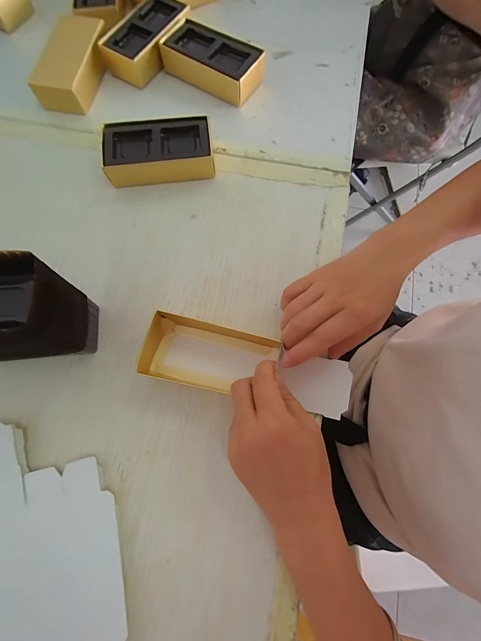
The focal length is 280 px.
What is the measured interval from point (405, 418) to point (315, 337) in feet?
0.429

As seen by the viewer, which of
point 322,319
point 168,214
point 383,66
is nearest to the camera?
point 322,319

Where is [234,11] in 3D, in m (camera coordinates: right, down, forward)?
(-0.008, -0.441, 0.403)

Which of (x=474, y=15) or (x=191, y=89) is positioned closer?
(x=191, y=89)

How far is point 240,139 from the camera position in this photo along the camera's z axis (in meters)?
0.332

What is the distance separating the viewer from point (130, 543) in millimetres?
227

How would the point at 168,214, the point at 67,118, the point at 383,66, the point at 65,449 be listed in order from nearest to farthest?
1. the point at 65,449
2. the point at 168,214
3. the point at 67,118
4. the point at 383,66

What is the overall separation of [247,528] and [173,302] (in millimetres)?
207

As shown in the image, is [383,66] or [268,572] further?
[383,66]

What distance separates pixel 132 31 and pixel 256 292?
14.26 inches

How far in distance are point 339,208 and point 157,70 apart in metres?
0.291

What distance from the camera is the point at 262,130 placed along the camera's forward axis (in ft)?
1.105

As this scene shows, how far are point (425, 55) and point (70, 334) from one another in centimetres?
80.6

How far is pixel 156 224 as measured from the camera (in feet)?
1.009

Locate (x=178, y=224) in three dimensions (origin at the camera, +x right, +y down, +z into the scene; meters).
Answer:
(-0.067, -0.104, 0.307)

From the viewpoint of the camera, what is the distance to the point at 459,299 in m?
1.078

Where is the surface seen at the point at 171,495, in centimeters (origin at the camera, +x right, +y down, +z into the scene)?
(-5.7, 14.5, 23.5)

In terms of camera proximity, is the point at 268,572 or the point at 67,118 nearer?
the point at 268,572

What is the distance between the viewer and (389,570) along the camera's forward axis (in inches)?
18.51

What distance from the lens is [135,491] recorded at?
0.778 ft

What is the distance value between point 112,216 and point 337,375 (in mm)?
288

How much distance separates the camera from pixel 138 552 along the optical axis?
22.5 centimetres

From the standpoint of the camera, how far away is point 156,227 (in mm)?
306
